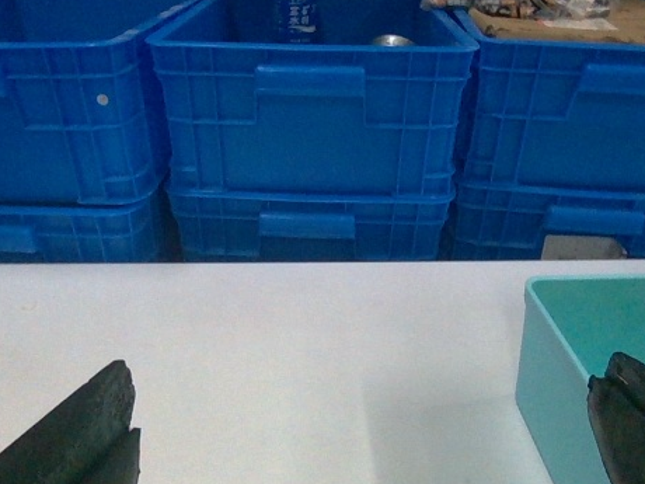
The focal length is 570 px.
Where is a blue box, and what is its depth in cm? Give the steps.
Position in the image: (342, 114)
Endpoints: (164, 91), (460, 91)
Apparent span = 460 - 164 = 296 px
Physical span ~ 28.8 cm
Distance from the camera = focal length * physical span / apparent span = 570 * 28.8 / 296 = 55.5 cm
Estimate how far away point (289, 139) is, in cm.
57.6
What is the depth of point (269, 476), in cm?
36.9
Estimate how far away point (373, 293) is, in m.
0.542
